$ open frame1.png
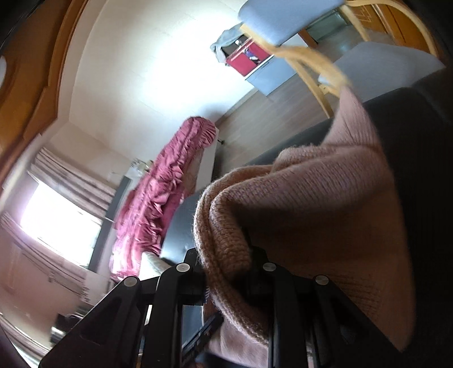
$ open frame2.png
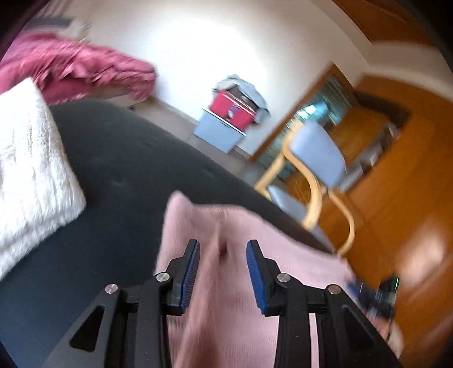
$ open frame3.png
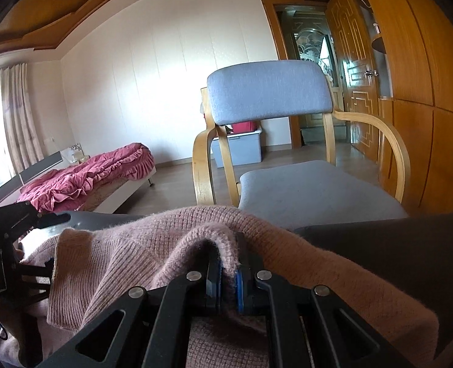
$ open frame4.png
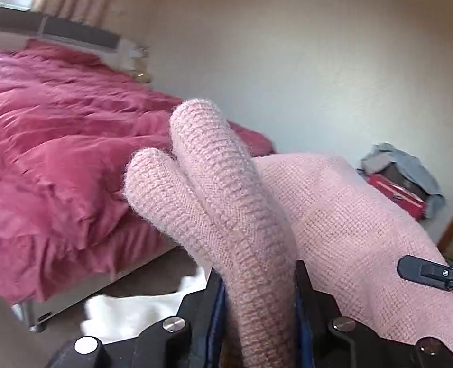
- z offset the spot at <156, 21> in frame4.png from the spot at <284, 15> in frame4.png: 0.57 m
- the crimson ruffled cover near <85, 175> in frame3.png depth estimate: 1.10 m
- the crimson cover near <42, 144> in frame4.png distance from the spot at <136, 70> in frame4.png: 2.67 m
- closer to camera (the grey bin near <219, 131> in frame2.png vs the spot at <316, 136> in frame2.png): the spot at <316, 136> in frame2.png
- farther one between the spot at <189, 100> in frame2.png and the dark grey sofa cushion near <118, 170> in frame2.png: the spot at <189, 100> in frame2.png
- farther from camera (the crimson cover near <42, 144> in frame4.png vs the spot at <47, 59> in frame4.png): the spot at <47, 59> in frame4.png
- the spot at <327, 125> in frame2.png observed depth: 2.53 m
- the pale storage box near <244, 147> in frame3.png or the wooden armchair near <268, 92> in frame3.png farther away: the pale storage box
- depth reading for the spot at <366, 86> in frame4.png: 2.21 m
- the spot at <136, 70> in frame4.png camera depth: 2.97 m
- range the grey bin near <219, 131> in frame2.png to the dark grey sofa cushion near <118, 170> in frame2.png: 1.92 m
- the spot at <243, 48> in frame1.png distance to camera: 1.34 m
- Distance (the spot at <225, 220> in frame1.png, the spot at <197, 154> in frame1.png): 1.50 m
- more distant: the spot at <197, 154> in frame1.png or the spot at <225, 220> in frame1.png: the spot at <197, 154> in frame1.png
